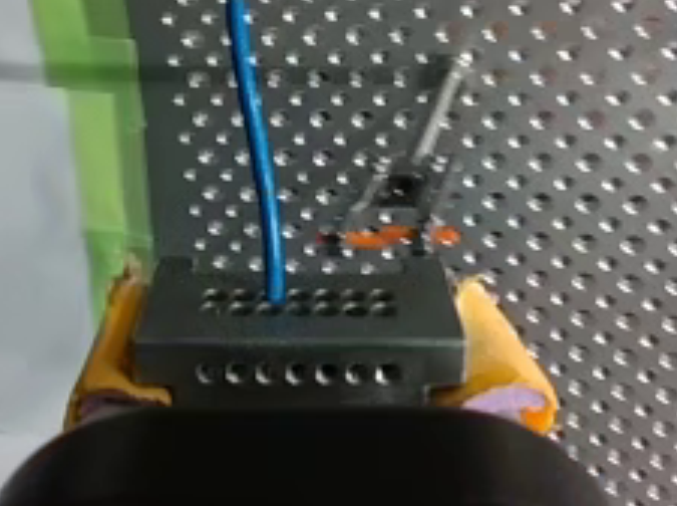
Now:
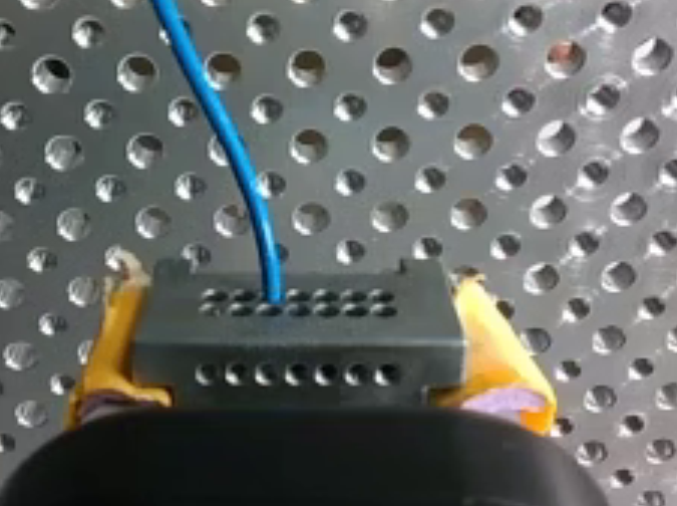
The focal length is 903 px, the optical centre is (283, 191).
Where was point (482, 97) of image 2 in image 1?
[669, 443]
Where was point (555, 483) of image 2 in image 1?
on the gripper
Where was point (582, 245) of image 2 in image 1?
out of view
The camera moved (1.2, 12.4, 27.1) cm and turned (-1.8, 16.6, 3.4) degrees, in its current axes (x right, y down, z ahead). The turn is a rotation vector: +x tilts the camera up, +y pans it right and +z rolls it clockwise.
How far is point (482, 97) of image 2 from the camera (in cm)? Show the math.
Same point in image 1: (669, 443)
Lens distortion: small
With the camera's turn undone = (669, 443) rotated by (1.8, -16.6, -3.4) degrees = (397, 381)
Parallax in y = 381 - 97 = 284 px
Pixels from centre = 381 - 191 = 190 px
Depth = (focal length * move down - pixels from centre * move ahead) / parallax = (903 * 12.4 - 190 * 27.1) / 284 = (11197.2 - 5149) / 284 = 6048.2 / 284 = 21.3 cm
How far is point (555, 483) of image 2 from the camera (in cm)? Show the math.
Same point in image 1: it moves with the camera, so can't triangulate
Estimated depth: about 7.8 cm
